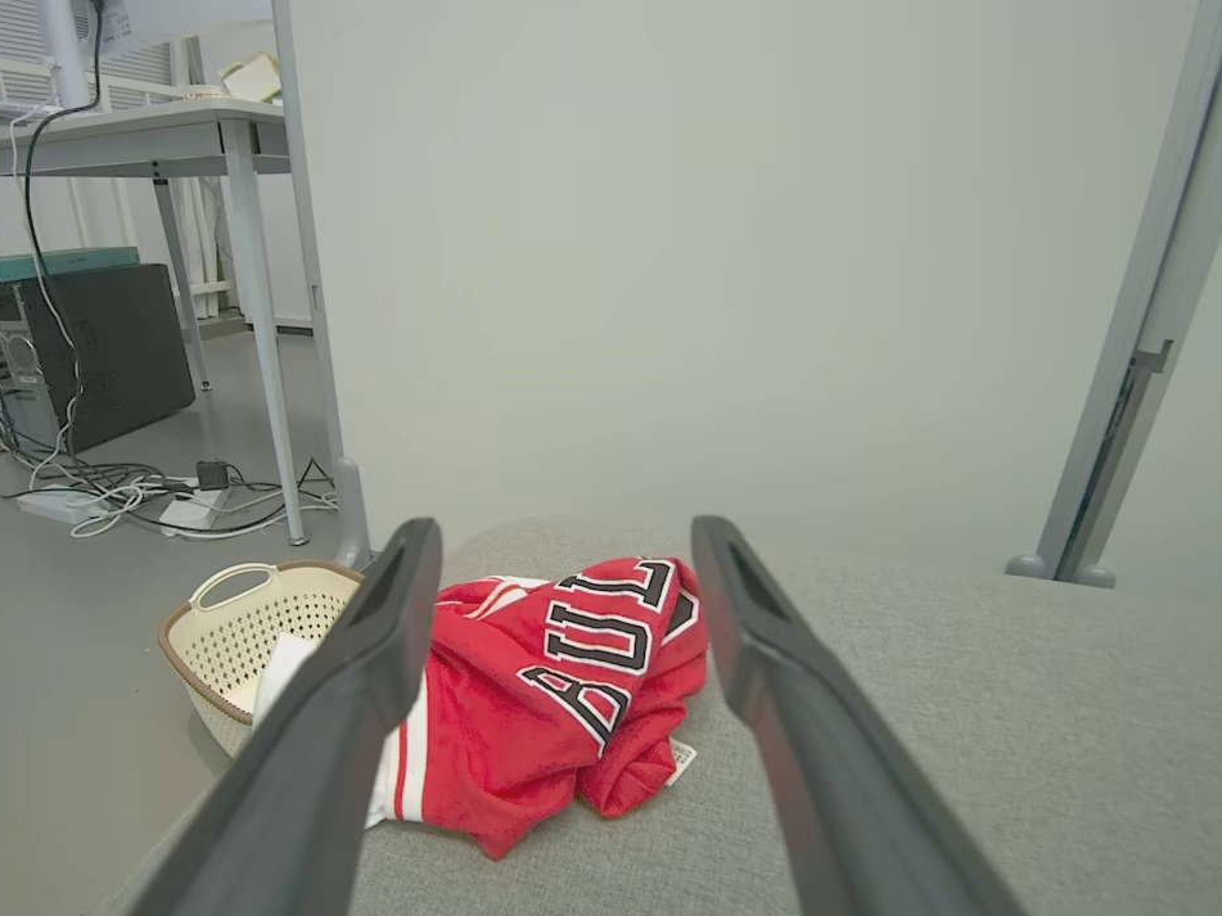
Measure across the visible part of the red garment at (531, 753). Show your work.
True span ≈ 13.5 cm
Endpoints: (496, 857), (596, 565)
Span in pixels = √((596 - 496)² + (857 - 565)²) = 309 px
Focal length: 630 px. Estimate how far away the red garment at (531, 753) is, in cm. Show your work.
Depth = focal length × true span / span in pixels = 630 × 13.5 / 309 = 27.5 cm
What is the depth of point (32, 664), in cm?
92.7
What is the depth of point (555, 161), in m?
0.748
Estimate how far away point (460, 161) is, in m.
0.781
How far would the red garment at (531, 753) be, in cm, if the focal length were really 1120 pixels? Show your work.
Depth = focal length × true span / span in pixels = 1120 × 13.5 / 309 = 48.9 cm
